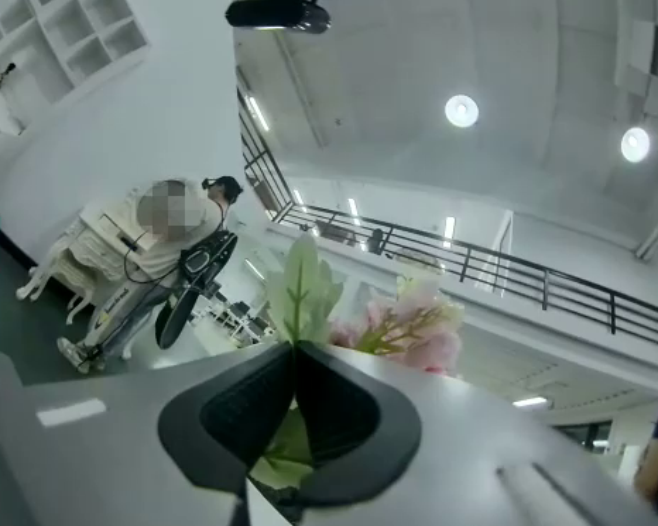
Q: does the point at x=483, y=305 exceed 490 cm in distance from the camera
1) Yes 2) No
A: 2
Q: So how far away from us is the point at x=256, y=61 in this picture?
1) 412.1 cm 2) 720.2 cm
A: 1
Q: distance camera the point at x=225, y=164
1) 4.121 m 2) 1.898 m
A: 2
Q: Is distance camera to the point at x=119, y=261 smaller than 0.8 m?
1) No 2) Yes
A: 1
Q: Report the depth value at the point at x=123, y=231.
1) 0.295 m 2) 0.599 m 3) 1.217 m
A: 3
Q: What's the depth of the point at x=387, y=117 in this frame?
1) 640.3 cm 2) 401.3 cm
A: 2
